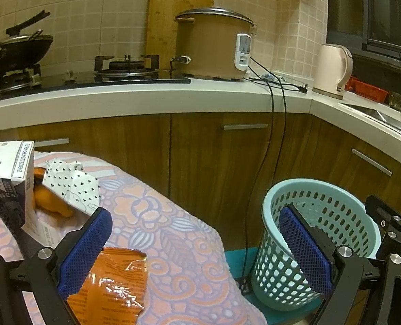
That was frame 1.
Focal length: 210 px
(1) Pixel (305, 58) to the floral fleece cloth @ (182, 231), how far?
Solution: about 45.5 in
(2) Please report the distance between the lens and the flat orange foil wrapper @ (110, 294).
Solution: about 5.5 in
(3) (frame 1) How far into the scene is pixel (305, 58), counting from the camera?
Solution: about 37.8 in
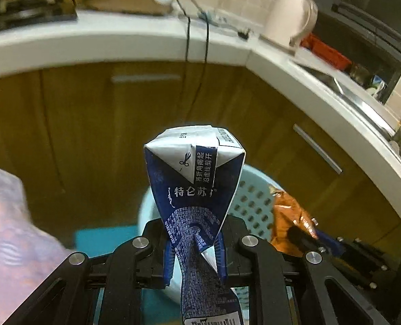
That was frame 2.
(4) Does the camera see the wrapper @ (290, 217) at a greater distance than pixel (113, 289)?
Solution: yes
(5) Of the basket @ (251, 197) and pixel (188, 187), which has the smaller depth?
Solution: pixel (188, 187)
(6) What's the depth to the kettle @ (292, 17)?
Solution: about 21.5 in
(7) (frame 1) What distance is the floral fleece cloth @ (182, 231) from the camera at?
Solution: about 9.4 in
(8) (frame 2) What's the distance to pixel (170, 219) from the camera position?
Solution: about 3.3 in
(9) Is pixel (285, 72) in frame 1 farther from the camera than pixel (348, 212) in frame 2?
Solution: yes
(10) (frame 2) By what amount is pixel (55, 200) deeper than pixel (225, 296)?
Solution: about 14.5 in
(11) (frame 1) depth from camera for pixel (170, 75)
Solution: about 22.7 in
